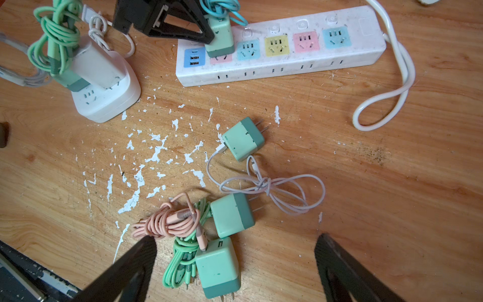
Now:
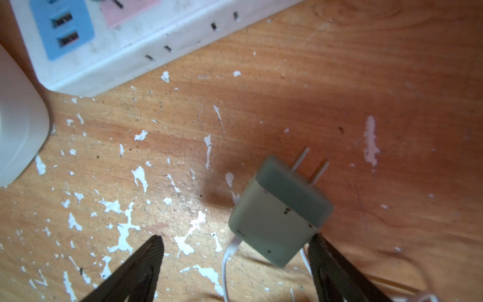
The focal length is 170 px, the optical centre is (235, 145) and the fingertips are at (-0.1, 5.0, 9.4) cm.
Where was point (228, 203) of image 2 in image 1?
[215, 137]
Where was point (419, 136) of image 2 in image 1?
[294, 114]
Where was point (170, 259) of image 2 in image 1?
[179, 166]
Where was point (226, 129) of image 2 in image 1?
[220, 106]
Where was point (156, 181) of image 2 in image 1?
[183, 125]
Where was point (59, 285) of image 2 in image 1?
[104, 183]
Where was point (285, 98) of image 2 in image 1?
[245, 96]
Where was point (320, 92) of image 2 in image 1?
[258, 96]
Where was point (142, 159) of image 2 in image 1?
[179, 115]
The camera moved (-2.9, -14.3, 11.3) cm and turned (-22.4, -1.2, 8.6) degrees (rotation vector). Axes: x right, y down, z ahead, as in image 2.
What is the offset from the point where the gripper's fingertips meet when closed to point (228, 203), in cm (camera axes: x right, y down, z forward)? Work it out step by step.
In image 1: (215, 137)
Lens distortion: small
Corrected for the turn = (215, 137) rotated by (22.4, 1.2, -8.6) degrees = (210, 69)
Parallax in y = 69 - 203 = -134 px
Pixels from centre = 69 - 145 = -76 px
Depth = (focal length · move down - pixels from centre · move ahead) / parallax = (170 · (-14.3) - (-76) · 11.3) / (-134) = (-2431 - (-858.8)) / (-134) = -1572.2 / (-134) = 11.7 cm
Right of the camera ≈ -0.5 cm
Down from the camera ≈ 3.7 cm
From the fingertips = (right, down, depth) - fingertips = (-0.5, 3.7, 11.7) - (-0.1, 5.0, 9.4) = (-0.4, -1.3, 2.3) cm
Is that point where the fingertips would close? no
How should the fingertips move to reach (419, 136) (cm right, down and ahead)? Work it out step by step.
In image 1: (294, 114)
Lens distortion: small
Corrected for the turn = (294, 114) rotated by (22.4, 1.2, -8.6) degrees = (297, 24)
Parallax in x = 297 - 419 = -122 px
Pixels from centre = 297 - 235 = 62 px
Depth = (focal length · move right - pixels from centre · move ahead) / parallax = (170 · (-2.9) - 62 · 11.3) / (-122) = (-493 - 700.6) / (-122) = -1193.6 / (-122) = 9.8 cm
Right of the camera = (x - centre x) · depth / focal length = (419 - 235) · 9.8 / 170 = 10.6 cm
Down from the camera = (y - centre y) · depth / focal length = (136 - 145) · 9.8 / 170 = -0.5 cm
From the fingertips = (right, down, depth) - fingertips = (10.6, -0.5, 9.8) - (-0.1, 5.0, 9.4) = (10.7, -5.5, 0.4) cm
Is that point where the fingertips would close? no
